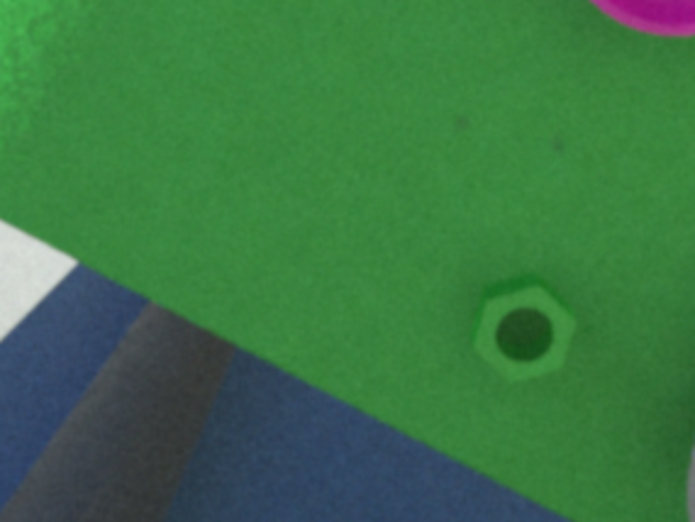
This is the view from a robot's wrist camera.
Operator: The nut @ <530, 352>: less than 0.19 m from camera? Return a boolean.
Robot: False
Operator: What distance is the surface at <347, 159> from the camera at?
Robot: 0.366 m
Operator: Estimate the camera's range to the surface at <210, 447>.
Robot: 0.937 m
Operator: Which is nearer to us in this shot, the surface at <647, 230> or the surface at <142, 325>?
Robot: The surface at <647, 230>
